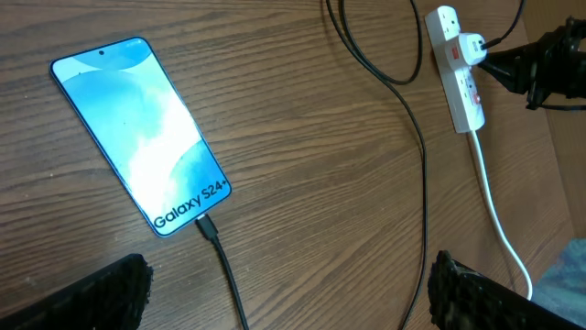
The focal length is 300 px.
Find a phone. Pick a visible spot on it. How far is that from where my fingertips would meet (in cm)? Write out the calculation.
Where the fingertips would meet: pixel (290, 270), depth: about 9.5 cm
Phone: pixel (113, 79), depth: about 23.6 cm
Ahead = object depth - fingertip depth = 23.6 - 9.5 = 14.1 cm
Right of the fingertips: about -14.3 cm
Down from the fingertips: about -10.3 cm
Total distance = sqrt(ahead^2 + right^2 + down^2) = sqrt(14.1^2 + (-14.3)^2 + (-10.3)^2) = 22.6 cm
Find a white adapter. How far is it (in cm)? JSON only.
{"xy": [459, 51], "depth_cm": 44.5}
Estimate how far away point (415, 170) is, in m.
0.433
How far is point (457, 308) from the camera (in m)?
0.082
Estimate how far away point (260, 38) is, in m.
0.321
